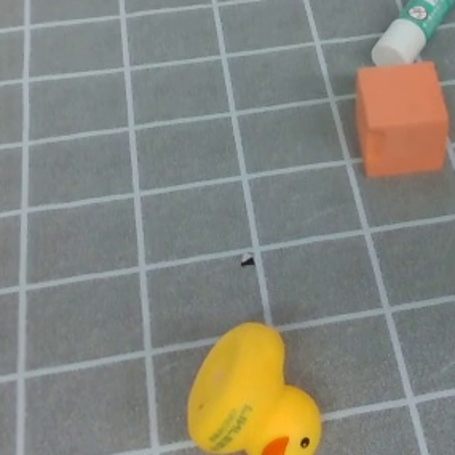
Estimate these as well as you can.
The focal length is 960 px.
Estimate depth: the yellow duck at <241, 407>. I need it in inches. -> 13.2 inches or so.
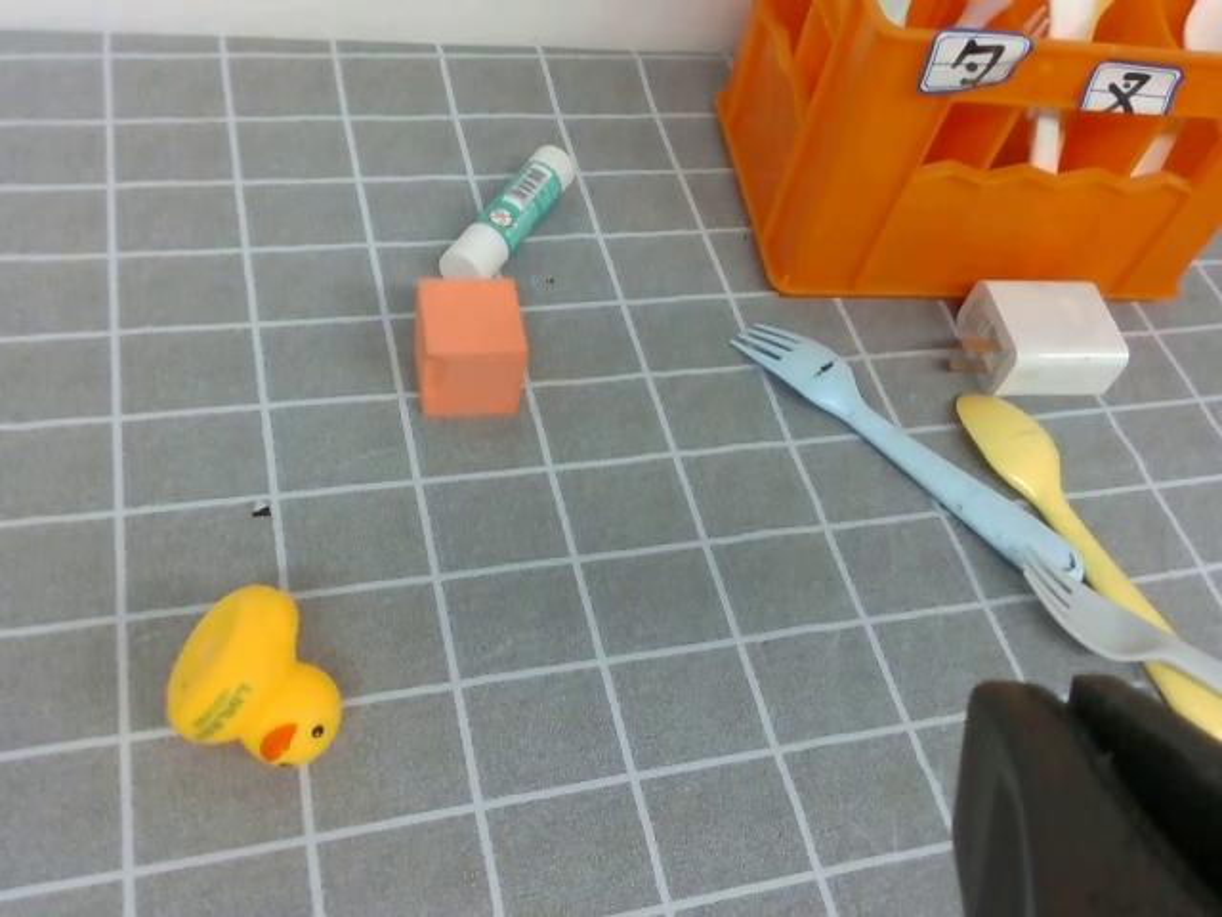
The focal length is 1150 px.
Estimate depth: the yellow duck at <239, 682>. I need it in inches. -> 12.6 inches or so.
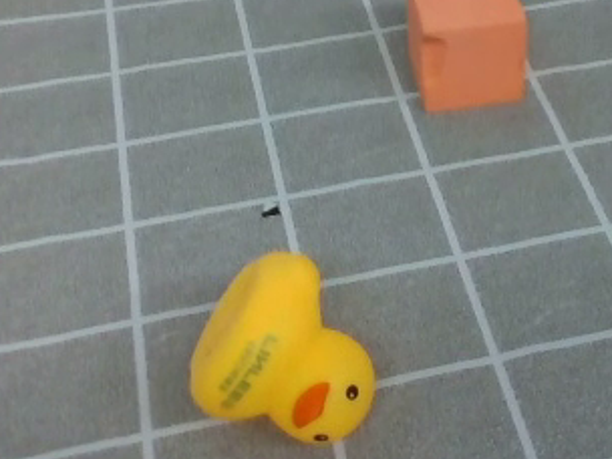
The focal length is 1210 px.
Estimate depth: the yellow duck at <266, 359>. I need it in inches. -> 12.1 inches or so.
